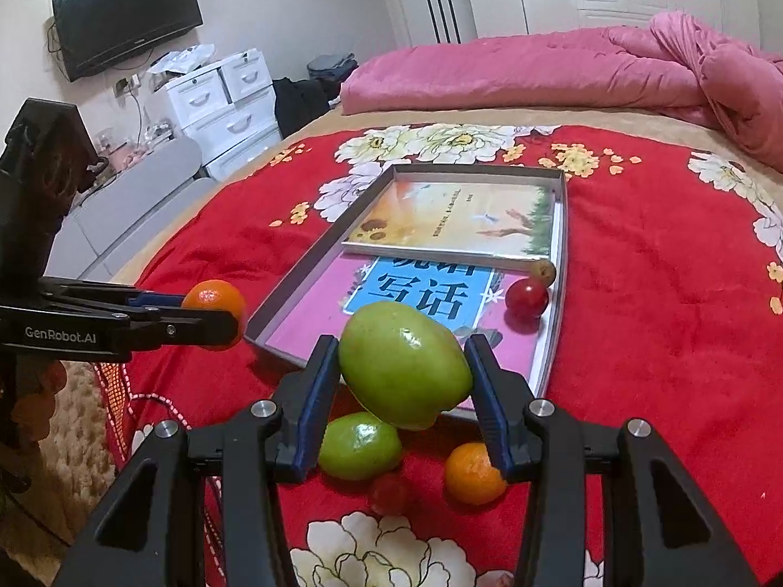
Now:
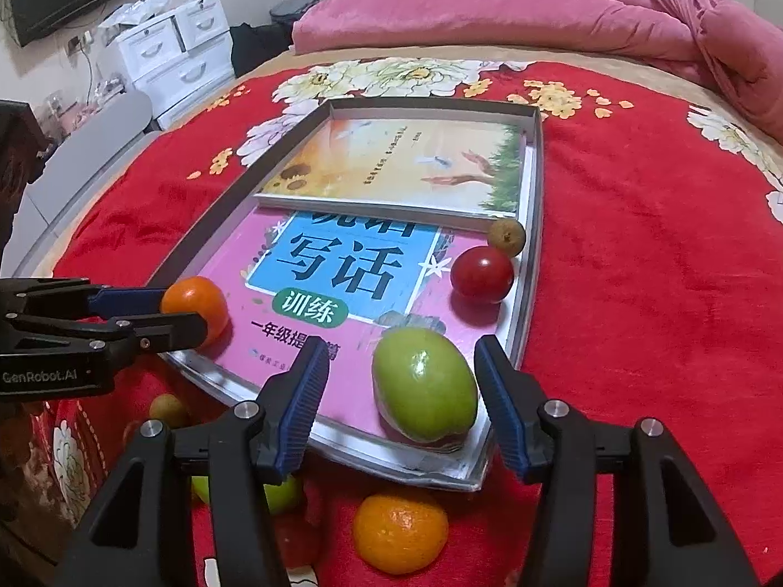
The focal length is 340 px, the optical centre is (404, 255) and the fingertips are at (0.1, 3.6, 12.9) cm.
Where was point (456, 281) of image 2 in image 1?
[508, 304]
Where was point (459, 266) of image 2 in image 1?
[510, 293]
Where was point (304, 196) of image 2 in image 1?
[385, 245]
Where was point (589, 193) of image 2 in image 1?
[603, 237]
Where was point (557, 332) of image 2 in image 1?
[579, 337]
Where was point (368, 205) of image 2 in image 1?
[438, 252]
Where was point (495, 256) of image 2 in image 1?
[535, 284]
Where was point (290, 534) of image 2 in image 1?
[391, 487]
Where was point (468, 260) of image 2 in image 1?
[516, 289]
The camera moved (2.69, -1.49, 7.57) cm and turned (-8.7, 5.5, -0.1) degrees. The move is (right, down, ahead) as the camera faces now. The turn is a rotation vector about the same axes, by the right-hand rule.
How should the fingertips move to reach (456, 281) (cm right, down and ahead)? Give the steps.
In image 1: (508, 304)
Lens distortion: small
Corrected for the turn = (508, 304) rotated by (8.7, -5.5, 0.1) degrees = (472, 252)
Disparity in y = 252 - 281 = -29 px
Pixels from centre = 252 - 255 = -3 px
Depth = (focal length * move down - pixels from centre * move ahead) / disparity = (340 * (-1.49) - (-3) * 7.57) / (-29) = (-506.6 - (-22.71)) / (-29) = -483.89 / (-29) = 16.7 cm
Right of the camera = (x - centre x) * depth / focal length = (456 - 404) * 16.7 / 340 = 2.6 cm
Down from the camera = (y - centre y) * depth / focal length = (281 - 255) * 16.7 / 340 = 1.3 cm
Offset = (right, down, depth) - fingertips = (2.6, 1.3, 16.7) - (0.1, 3.6, 12.9) = (2.5, -2.3, 3.8) cm
Between the fingers? no
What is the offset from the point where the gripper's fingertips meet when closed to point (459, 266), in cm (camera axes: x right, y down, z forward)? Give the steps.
In image 1: (510, 293)
Lens distortion: too large to triangulate
Depth ~ 17.1 cm
Right of the camera = (x - centre x) * depth / focal length = (459 - 404) * 17.1 / 340 = 2.8 cm
Down from the camera = (y - centre y) * depth / focal length = (266 - 255) * 17.1 / 340 = 0.6 cm
Offset = (right, down, depth) - fingertips = (2.8, 0.6, 17.1) - (0.1, 3.6, 12.9) = (2.7, -3.0, 4.2) cm
Between the fingers? no
